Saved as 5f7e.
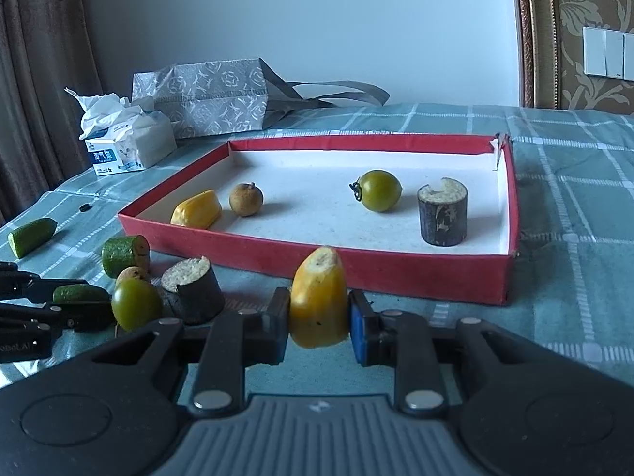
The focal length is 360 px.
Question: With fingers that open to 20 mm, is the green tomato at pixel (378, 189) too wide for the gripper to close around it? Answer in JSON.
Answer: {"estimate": true}

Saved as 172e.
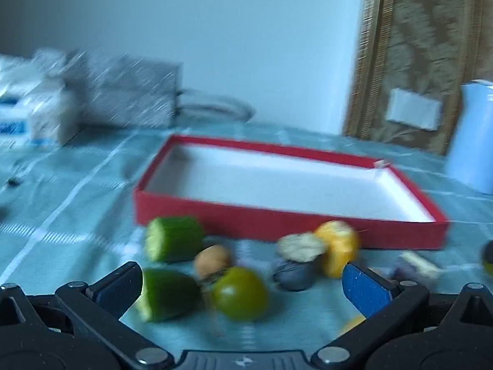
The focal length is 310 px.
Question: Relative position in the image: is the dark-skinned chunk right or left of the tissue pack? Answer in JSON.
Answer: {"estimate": "right"}

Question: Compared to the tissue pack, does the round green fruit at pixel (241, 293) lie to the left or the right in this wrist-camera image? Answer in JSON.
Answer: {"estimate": "right"}

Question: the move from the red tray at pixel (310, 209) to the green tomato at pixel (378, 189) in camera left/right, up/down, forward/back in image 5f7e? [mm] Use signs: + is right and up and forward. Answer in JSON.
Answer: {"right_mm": 53, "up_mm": 15, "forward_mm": -37}

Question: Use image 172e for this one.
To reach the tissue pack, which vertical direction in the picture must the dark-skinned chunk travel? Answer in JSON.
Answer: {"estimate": "up"}

